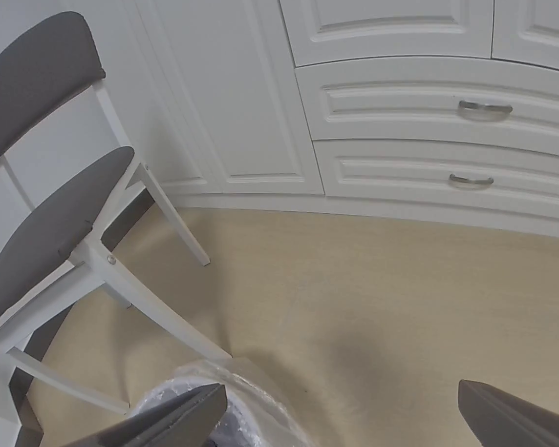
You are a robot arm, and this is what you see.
Measure the straight-line distance from the point at <124, 118> to the point at <286, 77>. In cm, please. A rough figure will do. Digits only.
68
Measure the straight-line distance from the point at <218, 331> to the point at <359, 428>. In cm, please. A rough figure will do. Digits only.
41
Measure the straight-line distance from the point at <395, 153> to the point at <250, 274>. In cm, please. A rough figure will do. Digits only.
51
What depth does the camera see the point at <250, 274> at? In cm, please. A rough figure will do. Digits only.
73
Is it more than 61 cm from the camera to the point at <124, 118>? Answer yes or no.
Yes.
